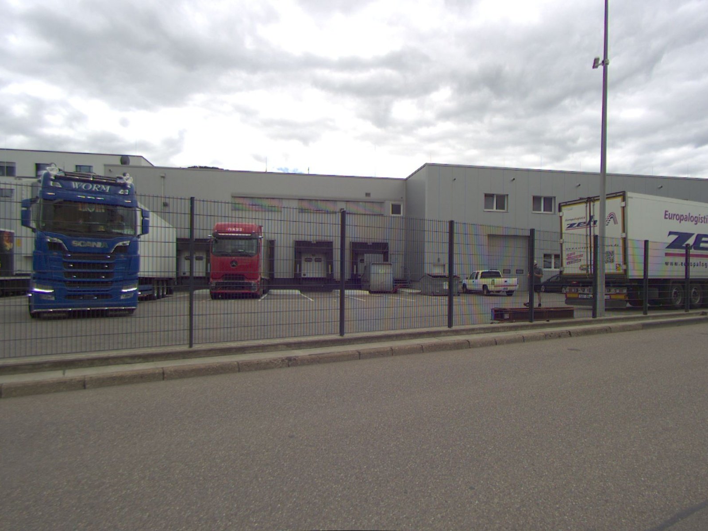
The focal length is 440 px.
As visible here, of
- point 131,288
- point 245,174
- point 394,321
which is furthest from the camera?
point 245,174

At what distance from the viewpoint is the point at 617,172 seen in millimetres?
37779

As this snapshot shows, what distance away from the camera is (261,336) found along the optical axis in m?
6.83

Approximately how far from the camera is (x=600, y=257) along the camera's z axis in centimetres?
1244

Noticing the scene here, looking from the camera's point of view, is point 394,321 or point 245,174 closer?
point 394,321

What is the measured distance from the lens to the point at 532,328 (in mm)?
9493

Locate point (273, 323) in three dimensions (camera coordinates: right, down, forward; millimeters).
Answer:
(-1726, 1203, 9361)

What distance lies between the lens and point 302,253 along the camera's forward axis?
129 ft

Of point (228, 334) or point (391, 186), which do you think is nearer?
point (228, 334)

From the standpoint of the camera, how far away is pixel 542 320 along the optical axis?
1017 cm

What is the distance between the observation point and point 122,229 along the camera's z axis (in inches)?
468

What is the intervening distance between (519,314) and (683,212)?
11151 millimetres

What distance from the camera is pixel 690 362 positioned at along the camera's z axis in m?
7.03

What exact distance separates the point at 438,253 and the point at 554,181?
1179 cm

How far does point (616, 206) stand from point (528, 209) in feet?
73.4

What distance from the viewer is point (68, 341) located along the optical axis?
702 cm

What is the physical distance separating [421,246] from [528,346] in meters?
26.9

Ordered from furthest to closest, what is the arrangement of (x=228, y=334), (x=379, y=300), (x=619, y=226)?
(x=379, y=300)
(x=619, y=226)
(x=228, y=334)

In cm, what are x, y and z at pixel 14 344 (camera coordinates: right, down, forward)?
(-520, 116, 667)

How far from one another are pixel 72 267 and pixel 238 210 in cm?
2763

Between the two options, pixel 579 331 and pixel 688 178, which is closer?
pixel 579 331

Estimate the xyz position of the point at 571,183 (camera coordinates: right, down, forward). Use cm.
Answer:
(1842, -663, 3691)

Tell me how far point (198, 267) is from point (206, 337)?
32233mm
